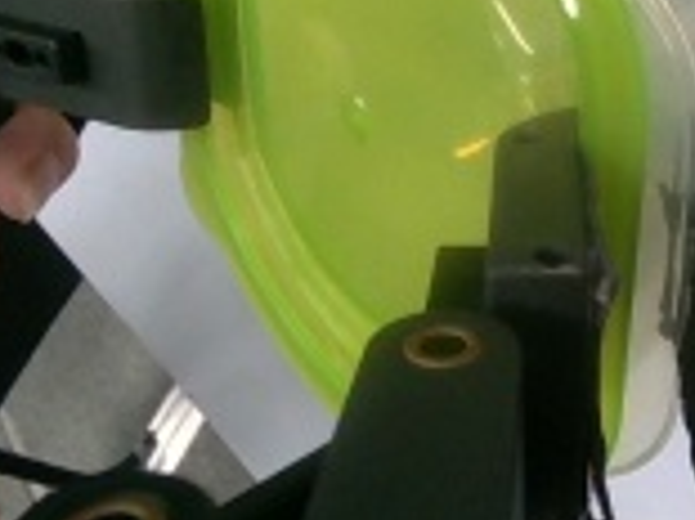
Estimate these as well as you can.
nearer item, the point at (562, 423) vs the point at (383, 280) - The point at (562, 423)
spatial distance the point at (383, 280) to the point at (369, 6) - 4.9 cm
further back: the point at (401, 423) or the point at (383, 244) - The point at (383, 244)
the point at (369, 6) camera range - 14.1 cm
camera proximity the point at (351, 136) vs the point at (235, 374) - The point at (351, 136)
